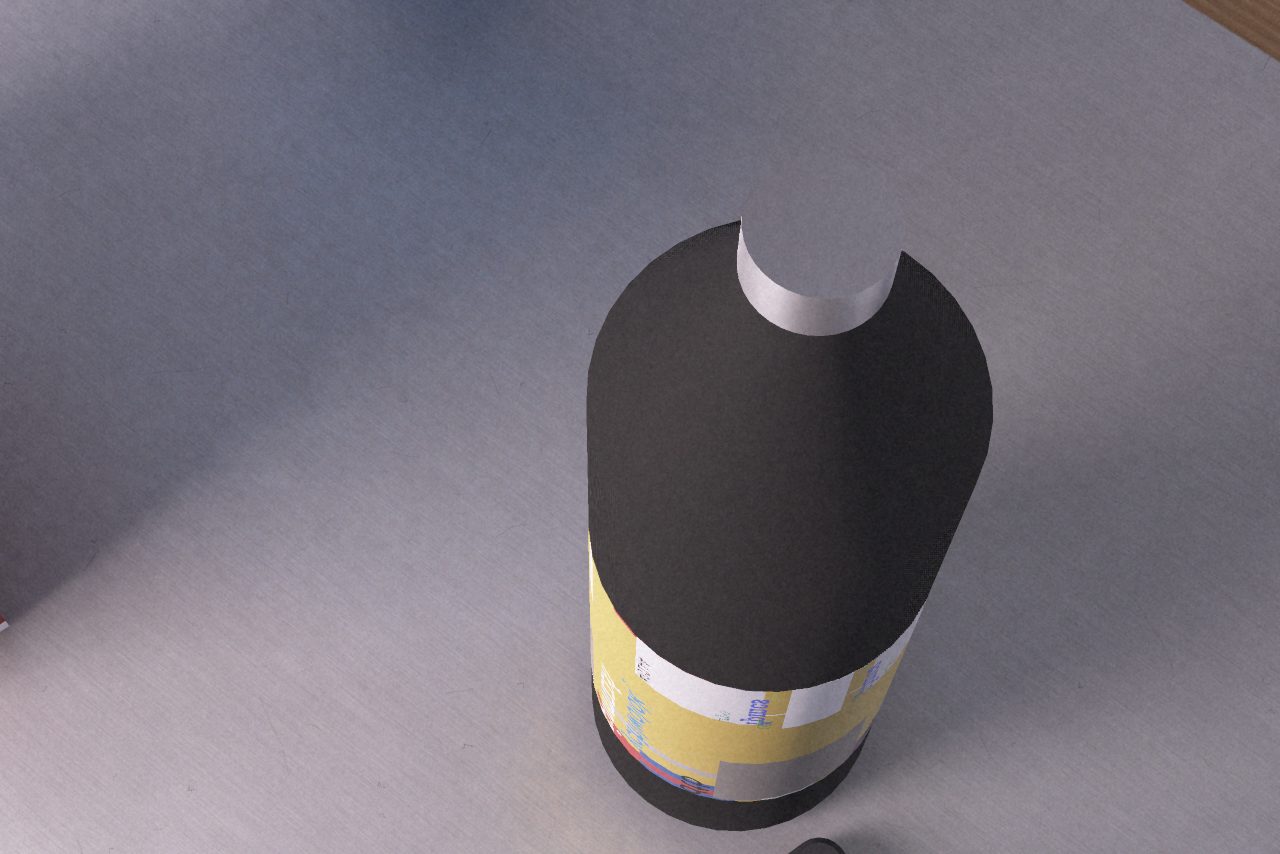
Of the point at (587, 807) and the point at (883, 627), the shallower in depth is the point at (883, 627).
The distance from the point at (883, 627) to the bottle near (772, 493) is 0.079m.
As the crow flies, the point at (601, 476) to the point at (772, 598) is 0.045m.
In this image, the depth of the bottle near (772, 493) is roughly 0.442m.
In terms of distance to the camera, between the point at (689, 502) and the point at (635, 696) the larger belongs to the point at (635, 696).
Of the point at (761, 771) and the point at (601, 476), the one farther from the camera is the point at (761, 771).
